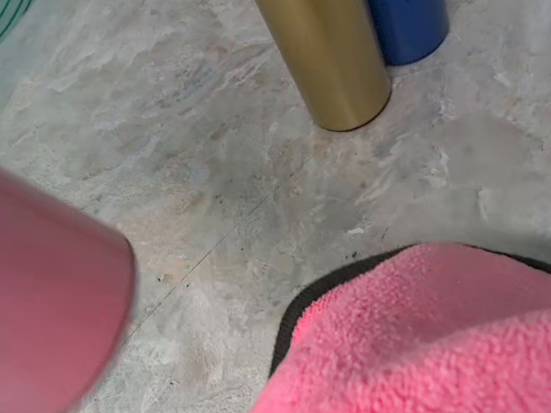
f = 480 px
Q1. Which one is more in the foreground, the surface at (225,114) or the surface at (544,61)?
[a] the surface at (544,61)
[b] the surface at (225,114)
A1. a

Q2. Is the surface at (365,389) nearer than 30mm to the camera or not?
[a] Yes
[b] No
A2. b

Q3. Taking the surface at (359,127) as the reference, how far behind it is the surface at (87,94) in depth?
[a] 182mm
[b] 293mm
A3. a

Q4. If I drew a straight line from the surface at (159,253) to the surface at (544,61), how long would it be?
[a] 307mm
[b] 588mm
A4. a

Q5. Okay, the surface at (159,253) versus the surface at (254,23): which one's closer to the camera?
[a] the surface at (159,253)
[b] the surface at (254,23)
A5. a

Q6. Measure the surface at (225,114) to the surface at (359,127), straight line.
[a] 129mm
[b] 216mm
A6. a

